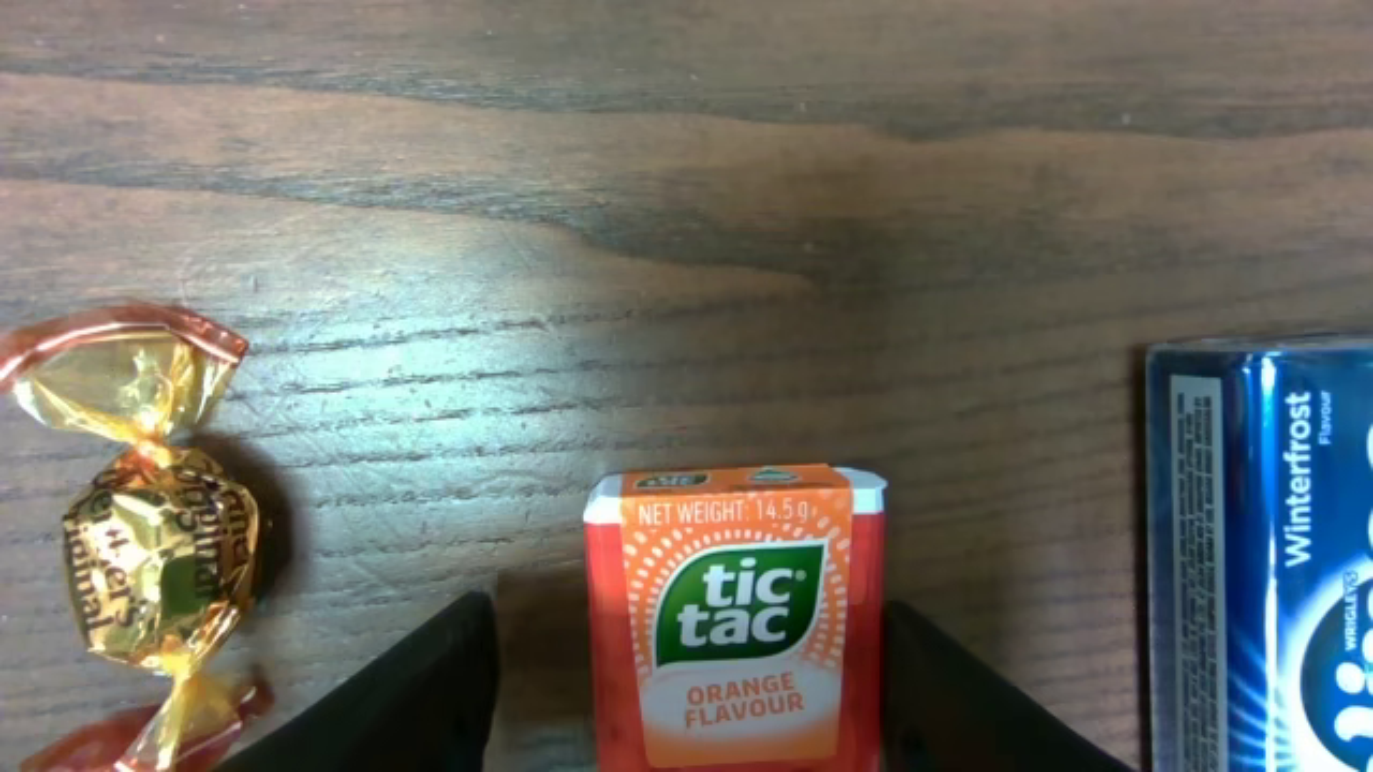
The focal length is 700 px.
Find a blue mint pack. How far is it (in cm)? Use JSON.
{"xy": [1260, 404], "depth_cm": 8.3}
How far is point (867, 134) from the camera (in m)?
0.103
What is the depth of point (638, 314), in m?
0.101
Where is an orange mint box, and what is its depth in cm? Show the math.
Location: (732, 550)
Edges: (593, 618), (878, 618)
Apparent size = 878 - 593 = 285 px
True size ≈ 3.5 cm
Distance from the camera = focal length * true size / apparent size = 700 * 3.5 / 285 = 8.6 cm
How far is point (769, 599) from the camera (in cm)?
8.5
